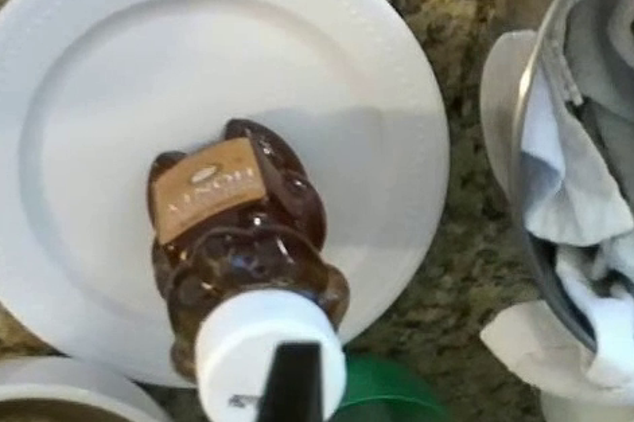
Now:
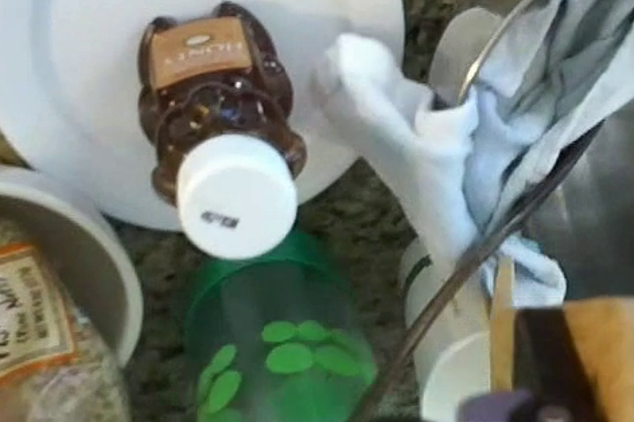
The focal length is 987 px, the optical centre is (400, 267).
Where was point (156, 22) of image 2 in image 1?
[160, 161]
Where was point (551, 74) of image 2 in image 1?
[628, 125]
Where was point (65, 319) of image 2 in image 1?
out of view
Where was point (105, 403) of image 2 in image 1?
out of view
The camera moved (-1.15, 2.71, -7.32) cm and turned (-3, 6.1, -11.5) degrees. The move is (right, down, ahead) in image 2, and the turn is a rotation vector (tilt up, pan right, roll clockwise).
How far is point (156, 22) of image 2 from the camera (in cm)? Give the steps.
Same point in image 1: (160, 161)
Lens distortion: small
With the camera's turn undone = (160, 161) rotated by (3, -6.1, 11.5) degrees = (76, 46)
Shift in x = 76 - 156 = -80 px
Pixels from centre = 76 - 400 = -324 px
Depth = (focal length × move right - pixels from centre × move ahead) / shift = (987 × (-1.15) - (-324) × (-7.32)) / (-80) = (-1135.05 - 2371.68) / (-80) = -3506.73 / (-80) = 43.8 cm
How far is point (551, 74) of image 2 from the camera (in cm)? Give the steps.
Same point in image 1: (628, 125)
Lens distortion: small
With the camera's turn undone = (628, 125) rotated by (3, -6.1, 11.5) degrees = (550, 113)
Shift in y = 113 - 74 = 39 px
Pixels from centre = 113 - 267 = -154 px
Depth = (focal length × move down - pixels from centre × move ahead) / shift = (987 × 2.71 - (-154) × (-7.32)) / 39 = (2674.77 - 1127.28) / 39 = 1547.49 / 39 = 39.7 cm
